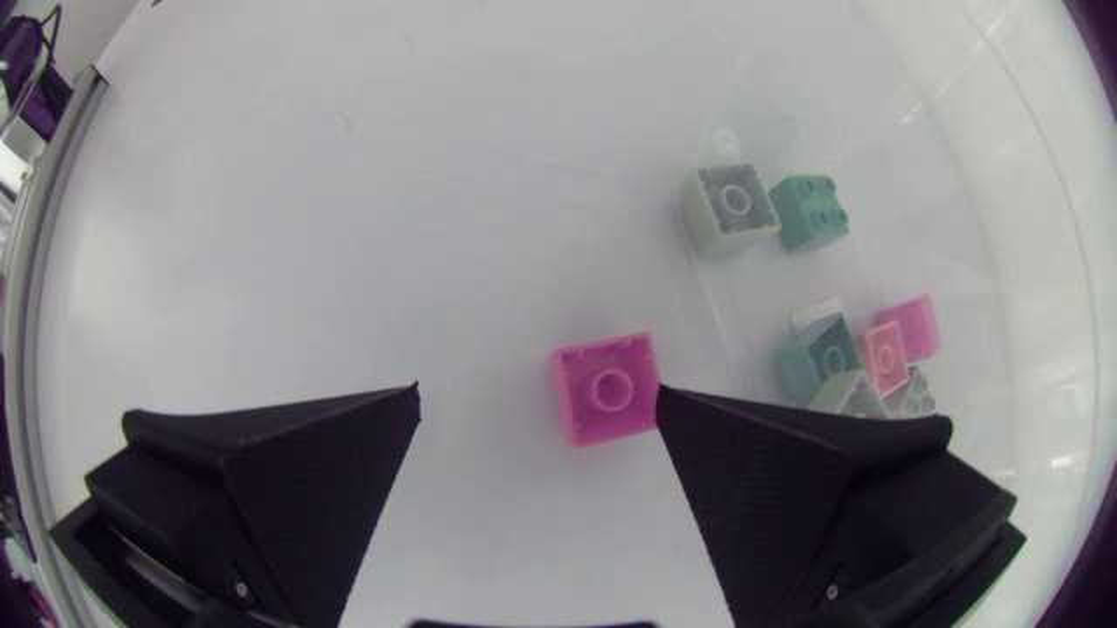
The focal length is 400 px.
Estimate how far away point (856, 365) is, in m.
0.125
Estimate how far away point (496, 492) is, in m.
0.126
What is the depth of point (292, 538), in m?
0.045
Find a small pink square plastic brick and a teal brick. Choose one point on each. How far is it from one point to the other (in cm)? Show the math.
Small pink square plastic brick: pixel (603, 372), depth ≈ 12.0 cm
Teal brick: pixel (812, 215), depth ≈ 14.4 cm
Difference across the image ≈ 11.7 cm
Depth difference = 14.4 − 12.0 = 2.4 cm
Total distance = √(difference across the image² + depth difference²) = √(11.7² + 2.4²) = 11.9 cm
